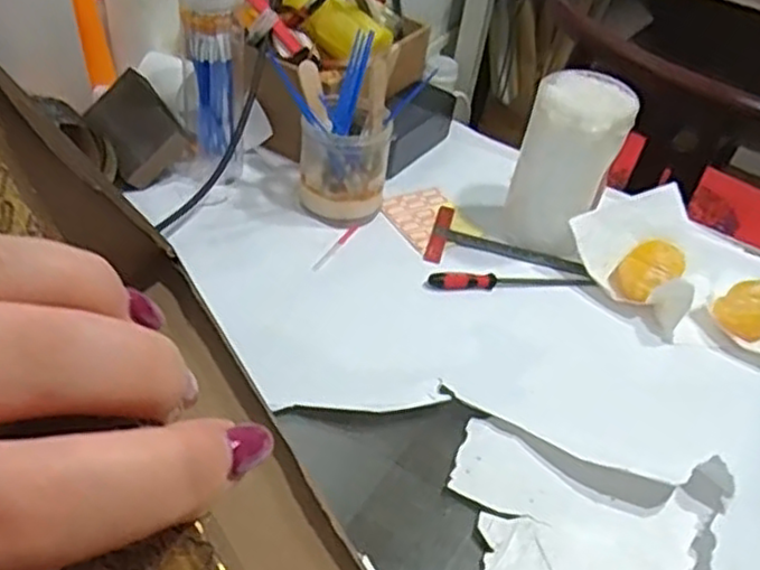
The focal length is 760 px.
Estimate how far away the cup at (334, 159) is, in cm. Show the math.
Edges: (308, 64), (345, 226)
Actual size ≈ 15.6 cm
Size in pixels = √((345 − 308)² + (226 − 64)²) = 166 px
Distance = focal length × actual size / size in pixels = 760 × 15.6 / 166 = 71.4 cm
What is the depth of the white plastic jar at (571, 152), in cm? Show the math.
Edges: (595, 71), (541, 252)
Actual size ≈ 17.2 cm
Size in pixels = √((595 − 541)² + (252 − 71)²) = 189 px
Distance = focal length × actual size / size in pixels = 760 × 17.2 / 189 = 69.2 cm
